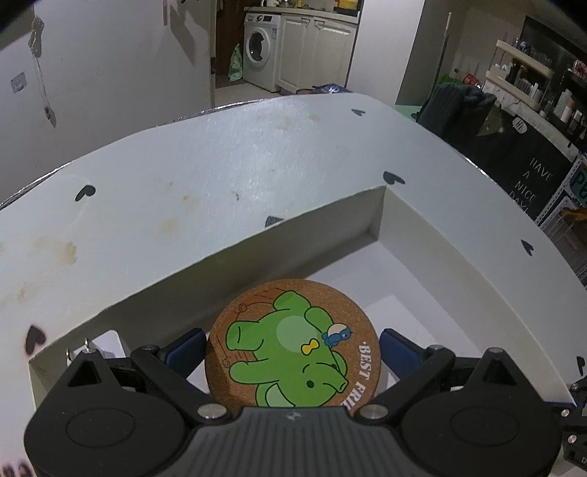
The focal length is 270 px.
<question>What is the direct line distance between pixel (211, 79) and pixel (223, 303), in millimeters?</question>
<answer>980</answer>
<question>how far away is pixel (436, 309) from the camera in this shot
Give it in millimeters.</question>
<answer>193</answer>
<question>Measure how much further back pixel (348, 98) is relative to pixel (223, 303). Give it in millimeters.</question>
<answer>265</answer>
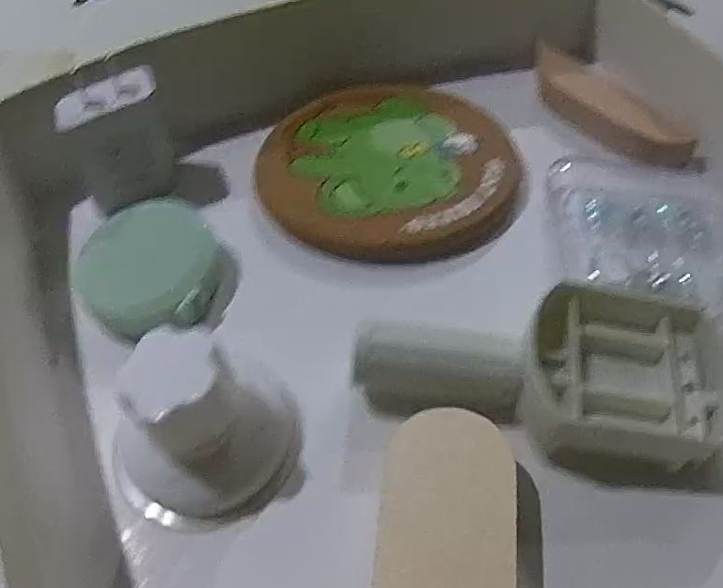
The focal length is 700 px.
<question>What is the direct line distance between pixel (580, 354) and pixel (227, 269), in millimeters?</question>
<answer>120</answer>
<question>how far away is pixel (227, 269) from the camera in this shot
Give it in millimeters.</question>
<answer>238</answer>
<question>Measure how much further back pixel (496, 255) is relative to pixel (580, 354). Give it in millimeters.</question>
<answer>49</answer>
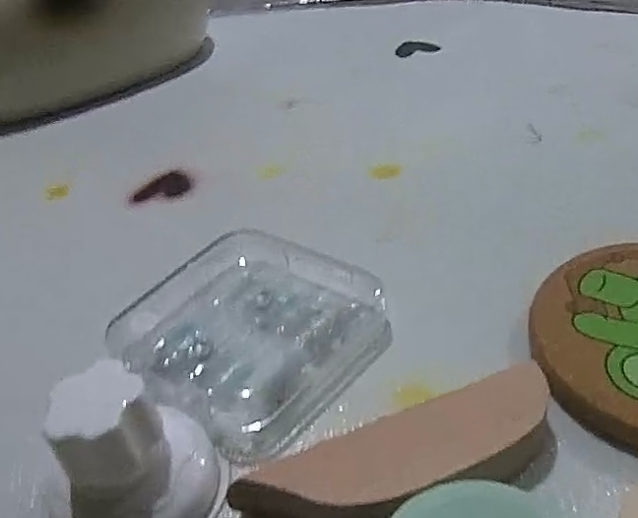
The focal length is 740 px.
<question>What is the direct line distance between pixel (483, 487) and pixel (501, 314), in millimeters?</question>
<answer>85</answer>
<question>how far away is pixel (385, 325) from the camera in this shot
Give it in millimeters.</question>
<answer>238</answer>
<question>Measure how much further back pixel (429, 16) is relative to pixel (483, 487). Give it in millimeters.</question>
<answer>345</answer>
